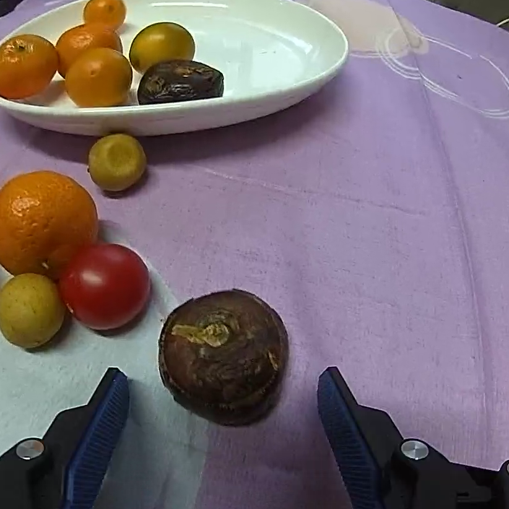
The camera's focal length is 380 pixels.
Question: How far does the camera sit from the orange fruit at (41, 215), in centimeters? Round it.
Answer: 12 centimetres

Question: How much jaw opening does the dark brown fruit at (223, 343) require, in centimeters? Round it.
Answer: 4 centimetres

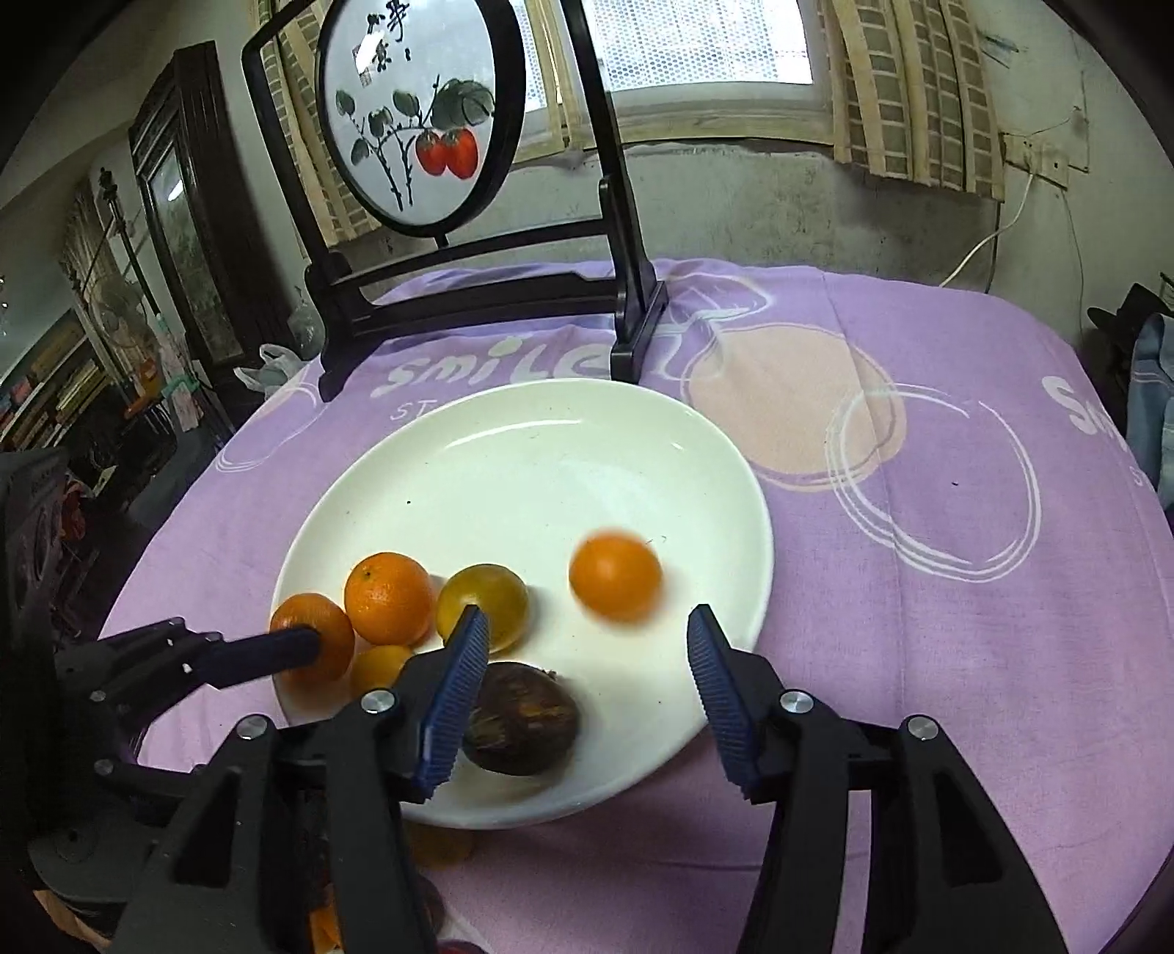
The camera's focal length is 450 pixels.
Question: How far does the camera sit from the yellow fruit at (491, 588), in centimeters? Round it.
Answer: 18 centimetres

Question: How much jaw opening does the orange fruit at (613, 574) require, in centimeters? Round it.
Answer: 4 centimetres

